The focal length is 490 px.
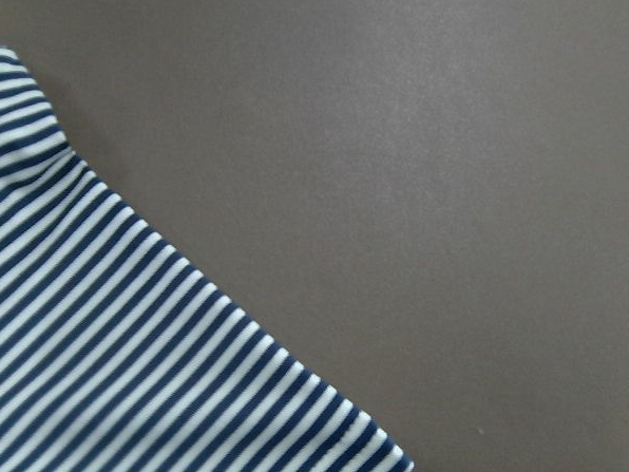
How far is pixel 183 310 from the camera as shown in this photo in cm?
15.6

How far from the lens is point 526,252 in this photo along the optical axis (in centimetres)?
16.5

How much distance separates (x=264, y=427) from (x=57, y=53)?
0.488ft

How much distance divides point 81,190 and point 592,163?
0.176 meters

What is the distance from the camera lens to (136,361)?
0.152m

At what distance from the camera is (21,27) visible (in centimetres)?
17.8

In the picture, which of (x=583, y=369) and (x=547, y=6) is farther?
(x=547, y=6)

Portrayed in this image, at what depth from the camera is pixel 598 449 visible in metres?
0.153

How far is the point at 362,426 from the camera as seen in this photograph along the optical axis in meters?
0.150

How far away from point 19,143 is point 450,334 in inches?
5.87

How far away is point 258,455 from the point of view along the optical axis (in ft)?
0.490

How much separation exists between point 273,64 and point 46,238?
0.097m

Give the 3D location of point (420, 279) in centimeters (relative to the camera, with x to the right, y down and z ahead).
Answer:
(3.5, 1.4, 16.3)

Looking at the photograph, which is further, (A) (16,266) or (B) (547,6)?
(B) (547,6)

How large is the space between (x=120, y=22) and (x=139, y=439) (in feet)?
0.474

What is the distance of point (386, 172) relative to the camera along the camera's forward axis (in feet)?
0.556

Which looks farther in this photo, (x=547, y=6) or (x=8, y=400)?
(x=547, y=6)

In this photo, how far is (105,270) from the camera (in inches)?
6.19

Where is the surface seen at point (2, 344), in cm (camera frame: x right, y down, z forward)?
(-9.7, 3.4, 15.2)

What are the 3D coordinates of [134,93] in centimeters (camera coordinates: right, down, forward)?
(-6.4, -5.1, 17.3)

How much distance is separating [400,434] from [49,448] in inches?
4.20
